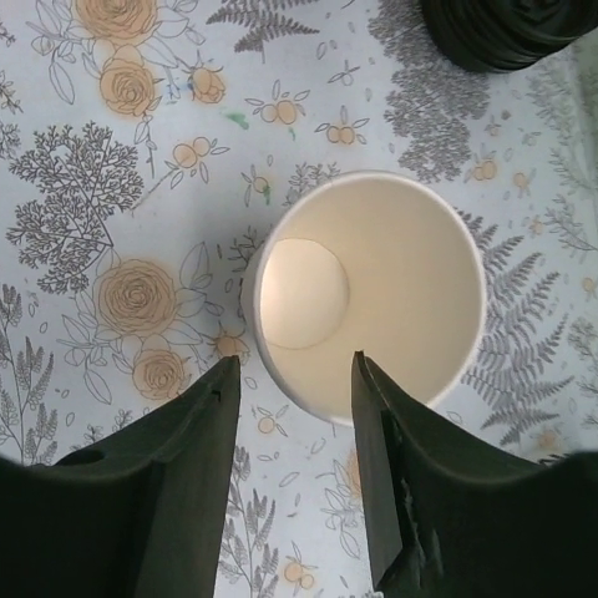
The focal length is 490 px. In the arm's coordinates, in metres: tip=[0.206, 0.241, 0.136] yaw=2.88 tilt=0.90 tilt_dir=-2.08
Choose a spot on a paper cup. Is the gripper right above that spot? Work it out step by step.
Paper cup: at (400, 287)
Where the gripper would land: (233, 337)
Error right in the picture ≈ 0.067 m
Error up in the picture ≈ 0.026 m
Picture right, in the arm's axes = (cos(yaw), sin(yaw)) = (cos(2.88), sin(2.88)) = (-0.966, 0.259)
Picture up, in the arm's axes = (-sin(yaw), cos(yaw)) = (-0.259, -0.966)
Move = error right * picture right + error up * picture up = 0.067 * (-0.966, 0.259) + 0.026 * (-0.259, -0.966) = (-0.071, -0.008) m
New position = tip + move = (0.206, 0.241) + (-0.071, -0.008) = (0.135, 0.233) m
Distance to move = sqrt((-0.071)^2 + (-0.008)^2) = 0.071 m
Lined up (within 0.02 m)? 0.071 >= 0.02, so no
